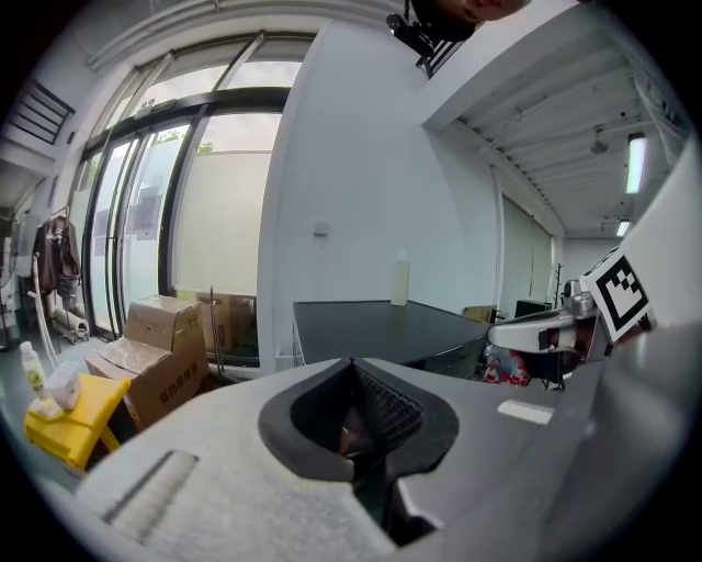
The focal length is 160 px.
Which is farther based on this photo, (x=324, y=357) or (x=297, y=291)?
(x=297, y=291)

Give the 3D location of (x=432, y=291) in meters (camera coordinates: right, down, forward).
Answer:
(0.656, 0.088, 1.266)

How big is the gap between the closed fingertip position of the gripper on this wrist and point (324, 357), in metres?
0.19

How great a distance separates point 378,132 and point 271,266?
1.28 m

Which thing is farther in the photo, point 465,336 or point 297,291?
point 297,291

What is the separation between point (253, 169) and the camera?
3.611 ft

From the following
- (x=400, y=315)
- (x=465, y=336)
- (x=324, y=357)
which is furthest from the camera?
(x=400, y=315)

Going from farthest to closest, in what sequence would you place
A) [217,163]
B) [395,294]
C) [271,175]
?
[217,163] > [271,175] > [395,294]

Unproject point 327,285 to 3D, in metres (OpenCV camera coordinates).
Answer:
(-0.155, 0.034, 1.036)

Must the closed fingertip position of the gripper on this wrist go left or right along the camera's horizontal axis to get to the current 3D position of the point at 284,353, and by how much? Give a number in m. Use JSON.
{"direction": "left", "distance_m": 0.391}

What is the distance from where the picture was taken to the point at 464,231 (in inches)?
52.17

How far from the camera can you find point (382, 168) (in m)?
1.06

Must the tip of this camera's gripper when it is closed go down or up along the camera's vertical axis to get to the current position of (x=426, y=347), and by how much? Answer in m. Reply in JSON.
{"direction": "down", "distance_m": 0.088}

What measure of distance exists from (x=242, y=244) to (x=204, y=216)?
433 millimetres

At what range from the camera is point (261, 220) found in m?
0.88

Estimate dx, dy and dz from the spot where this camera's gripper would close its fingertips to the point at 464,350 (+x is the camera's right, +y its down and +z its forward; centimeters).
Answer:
(24.9, 10.7, 21.0)

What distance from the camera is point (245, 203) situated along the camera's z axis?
1111 millimetres

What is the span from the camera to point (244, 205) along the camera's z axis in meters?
1.11

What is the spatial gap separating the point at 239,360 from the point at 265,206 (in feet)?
4.19

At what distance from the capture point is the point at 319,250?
3.299 ft

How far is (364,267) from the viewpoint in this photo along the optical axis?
1.09 m

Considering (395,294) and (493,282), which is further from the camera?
(493,282)

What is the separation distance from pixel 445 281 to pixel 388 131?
4.381 feet

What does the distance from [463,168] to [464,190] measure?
258mm

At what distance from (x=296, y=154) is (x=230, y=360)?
1.71m

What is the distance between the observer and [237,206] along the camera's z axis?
3.602 ft

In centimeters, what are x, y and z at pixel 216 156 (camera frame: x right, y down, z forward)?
(-118.0, -108.5, 99.6)
